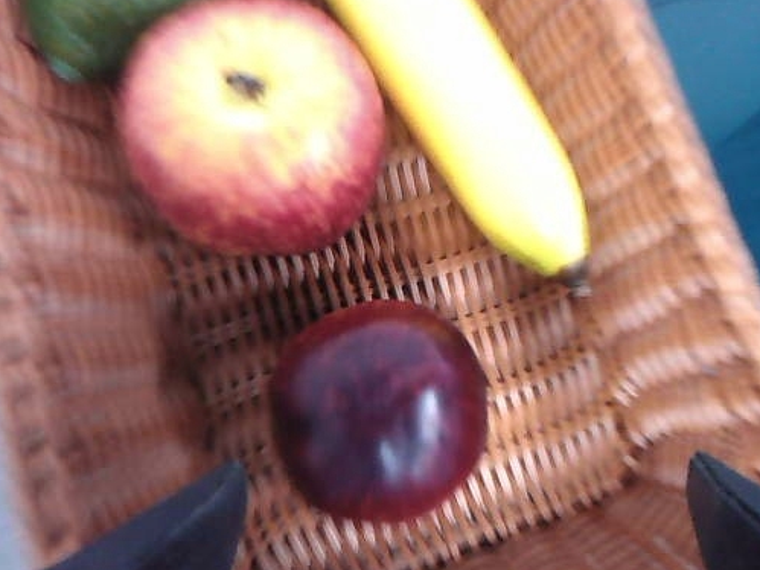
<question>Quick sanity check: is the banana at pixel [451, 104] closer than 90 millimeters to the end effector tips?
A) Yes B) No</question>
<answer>B</answer>
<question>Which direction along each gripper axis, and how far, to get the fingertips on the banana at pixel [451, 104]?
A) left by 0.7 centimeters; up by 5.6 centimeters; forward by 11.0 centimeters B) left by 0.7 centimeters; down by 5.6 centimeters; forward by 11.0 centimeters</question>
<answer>A</answer>
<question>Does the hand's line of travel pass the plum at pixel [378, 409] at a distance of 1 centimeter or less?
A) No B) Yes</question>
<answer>A</answer>
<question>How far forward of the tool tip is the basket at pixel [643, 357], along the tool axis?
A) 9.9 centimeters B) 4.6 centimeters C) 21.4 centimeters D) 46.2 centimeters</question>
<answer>A</answer>
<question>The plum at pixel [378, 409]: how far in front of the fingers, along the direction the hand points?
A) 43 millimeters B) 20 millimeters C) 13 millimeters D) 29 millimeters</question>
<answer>A</answer>
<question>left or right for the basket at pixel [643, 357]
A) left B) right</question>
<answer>B</answer>
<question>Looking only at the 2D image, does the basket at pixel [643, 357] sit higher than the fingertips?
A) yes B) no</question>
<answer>A</answer>
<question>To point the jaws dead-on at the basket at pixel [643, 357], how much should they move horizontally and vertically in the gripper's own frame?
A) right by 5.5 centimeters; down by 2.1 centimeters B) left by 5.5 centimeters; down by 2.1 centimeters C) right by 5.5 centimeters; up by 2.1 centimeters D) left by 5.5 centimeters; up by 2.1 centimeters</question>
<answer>A</answer>
